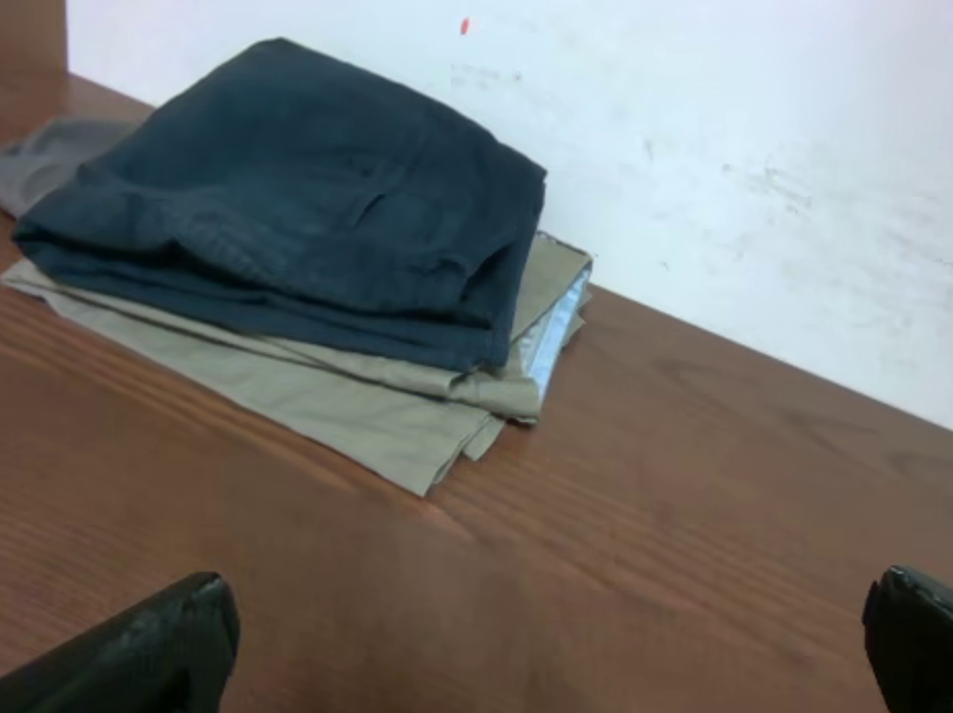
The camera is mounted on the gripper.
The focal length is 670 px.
gripper tip distance to the navy fabric at (310, 212) (cm):
37.2
